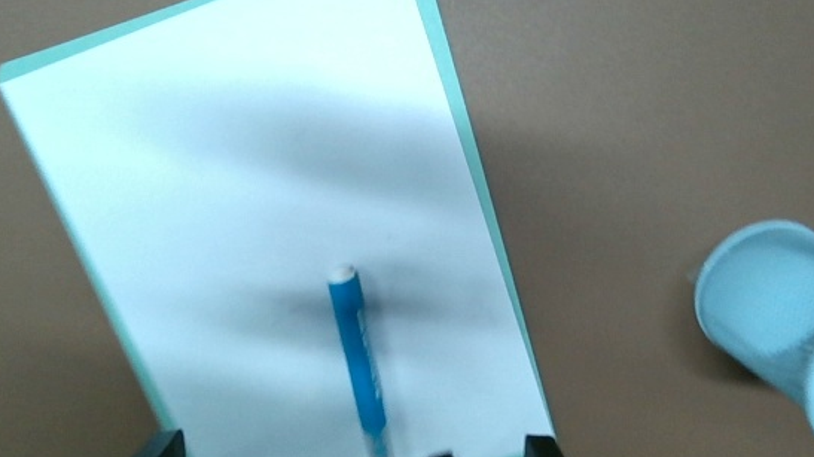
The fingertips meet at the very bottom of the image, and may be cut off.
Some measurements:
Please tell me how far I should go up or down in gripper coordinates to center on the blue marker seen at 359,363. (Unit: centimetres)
Move the gripper 2.7 cm down.
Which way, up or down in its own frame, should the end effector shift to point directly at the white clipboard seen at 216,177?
Go up.
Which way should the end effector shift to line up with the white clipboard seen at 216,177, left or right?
That's left.
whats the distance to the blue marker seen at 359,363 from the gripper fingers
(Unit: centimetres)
Distance is 15.7 cm.
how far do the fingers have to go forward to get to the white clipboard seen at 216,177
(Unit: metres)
0.150 m more.
